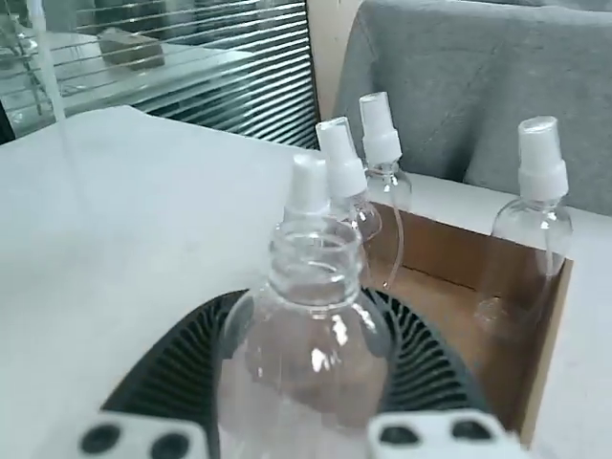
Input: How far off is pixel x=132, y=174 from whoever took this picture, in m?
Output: about 0.499 m
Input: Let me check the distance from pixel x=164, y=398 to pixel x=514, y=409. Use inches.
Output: about 8.9 in
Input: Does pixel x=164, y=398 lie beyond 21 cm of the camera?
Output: nope
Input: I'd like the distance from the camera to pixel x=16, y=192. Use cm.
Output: about 46.5 cm
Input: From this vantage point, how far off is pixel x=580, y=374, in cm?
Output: about 27.1 cm
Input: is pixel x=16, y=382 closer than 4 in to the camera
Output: nope
